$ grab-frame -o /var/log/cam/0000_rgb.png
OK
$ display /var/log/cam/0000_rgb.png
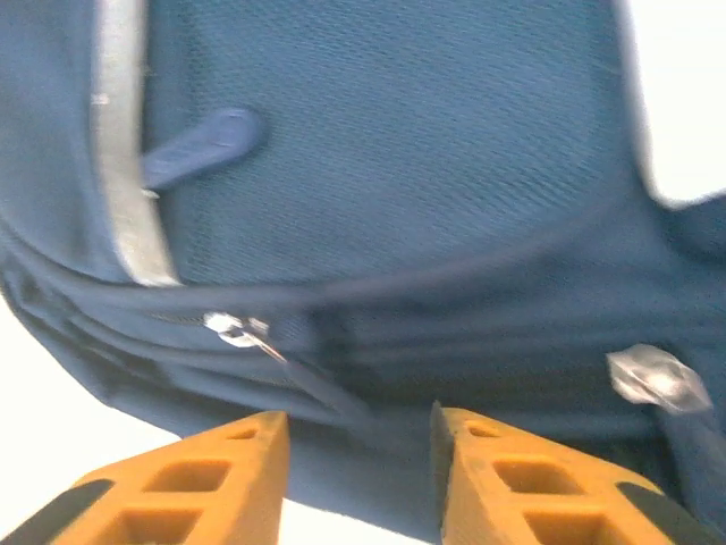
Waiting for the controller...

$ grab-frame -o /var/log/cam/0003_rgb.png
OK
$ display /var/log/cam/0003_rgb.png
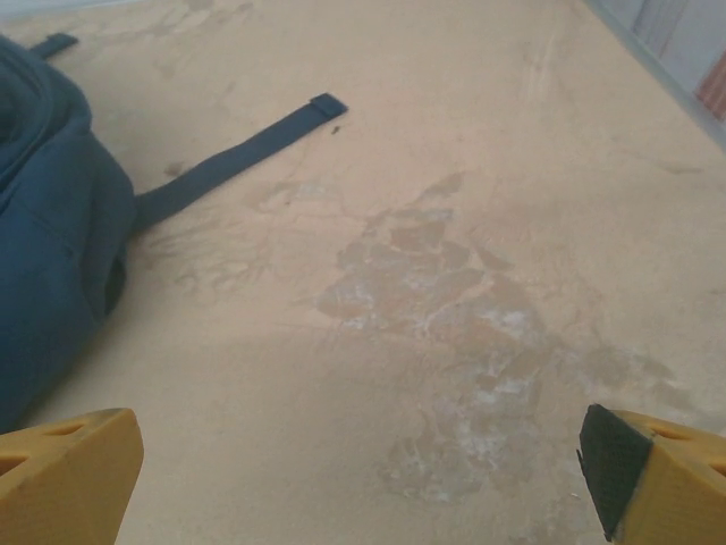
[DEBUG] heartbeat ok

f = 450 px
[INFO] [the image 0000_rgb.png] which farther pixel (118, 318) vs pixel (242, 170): pixel (118, 318)
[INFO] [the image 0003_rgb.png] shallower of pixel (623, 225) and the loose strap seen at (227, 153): pixel (623, 225)
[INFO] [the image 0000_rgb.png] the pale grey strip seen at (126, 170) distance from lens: 102 mm
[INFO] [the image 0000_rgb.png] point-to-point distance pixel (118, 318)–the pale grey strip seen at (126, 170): 42 mm
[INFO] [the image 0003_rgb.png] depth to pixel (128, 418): 90 mm
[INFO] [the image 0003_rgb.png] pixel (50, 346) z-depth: 176 mm
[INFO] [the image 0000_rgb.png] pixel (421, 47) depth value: 83 mm
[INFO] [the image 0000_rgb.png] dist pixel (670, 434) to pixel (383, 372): 62 mm
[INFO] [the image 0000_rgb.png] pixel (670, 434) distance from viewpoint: 93 mm
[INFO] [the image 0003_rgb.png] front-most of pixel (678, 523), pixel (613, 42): pixel (678, 523)
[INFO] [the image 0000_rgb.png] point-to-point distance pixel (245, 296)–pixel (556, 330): 69 mm
